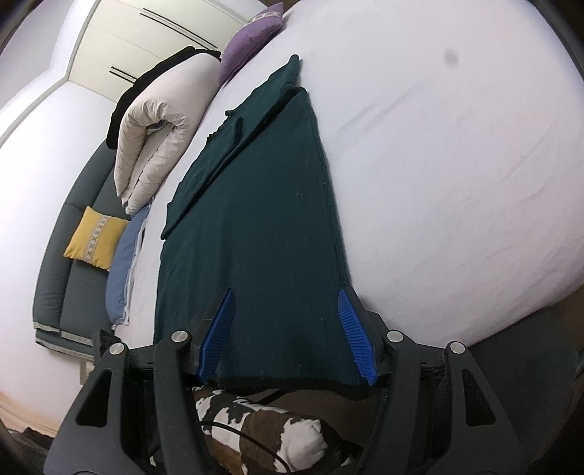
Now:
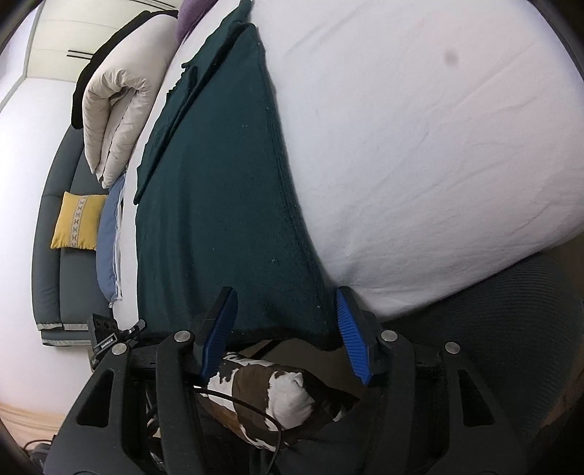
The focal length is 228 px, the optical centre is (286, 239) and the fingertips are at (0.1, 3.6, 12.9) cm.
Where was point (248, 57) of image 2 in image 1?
[301, 124]
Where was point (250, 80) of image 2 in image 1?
[305, 150]
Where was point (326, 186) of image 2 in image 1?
[376, 264]
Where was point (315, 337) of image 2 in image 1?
[346, 387]
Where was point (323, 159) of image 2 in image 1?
[374, 240]
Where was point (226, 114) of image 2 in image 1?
[277, 176]
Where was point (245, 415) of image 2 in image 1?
[251, 456]
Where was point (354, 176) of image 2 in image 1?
[399, 257]
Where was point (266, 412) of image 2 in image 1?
[278, 454]
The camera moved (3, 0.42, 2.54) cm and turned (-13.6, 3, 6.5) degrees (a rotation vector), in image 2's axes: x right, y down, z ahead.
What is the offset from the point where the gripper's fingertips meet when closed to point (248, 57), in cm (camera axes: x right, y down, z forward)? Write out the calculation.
Match in image 1: (301, 124)
Lens distortion: too large to triangulate
Depth ≈ 20.0 cm
Right of the camera ≈ -4.4 cm
Down from the camera ≈ -21.0 cm
From the fingertips = (right, down, depth) − fingertips = (-4.4, -21.0, 20.0) − (0.1, 3.6, 12.9) = (-4.5, -24.6, 7.1) cm
Between the fingers? no
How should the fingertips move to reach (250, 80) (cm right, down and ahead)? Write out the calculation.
Match in image 1: (305, 150)
Lens distortion: too large to triangulate
Depth ≈ 18.9 cm
Right of the camera ≈ -3.6 cm
Down from the camera ≈ -16.0 cm
From the fingertips = (right, down, depth) − fingertips = (-3.6, -16.0, 18.9) − (0.1, 3.6, 12.9) = (-3.7, -19.6, 6.0) cm
Between the fingers? no
